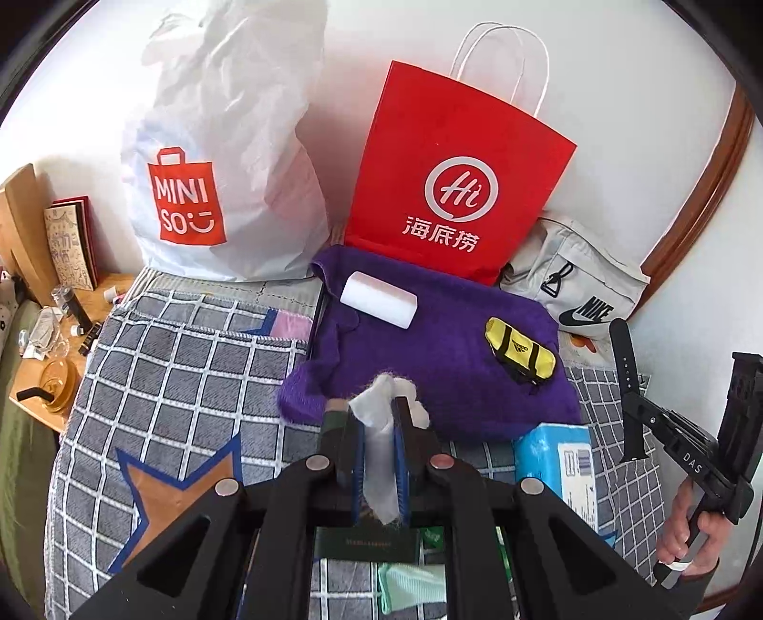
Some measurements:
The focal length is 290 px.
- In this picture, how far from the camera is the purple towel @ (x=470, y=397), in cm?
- Somewhere near 31.7cm.
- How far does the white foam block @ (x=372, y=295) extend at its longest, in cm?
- Best guess, 8.0cm.
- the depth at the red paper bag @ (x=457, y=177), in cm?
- About 28.2cm from the camera.
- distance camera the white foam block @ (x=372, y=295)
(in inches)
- It's roughly 12.3in from the lens.
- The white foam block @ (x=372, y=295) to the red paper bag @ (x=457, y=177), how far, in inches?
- Straight line: 6.4in.
